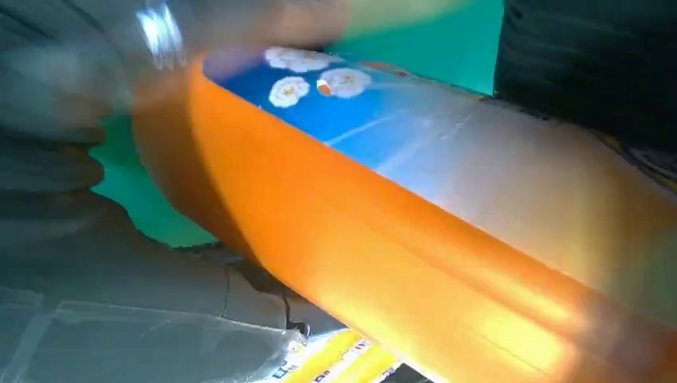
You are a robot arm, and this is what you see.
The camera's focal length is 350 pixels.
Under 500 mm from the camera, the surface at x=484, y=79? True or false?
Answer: true
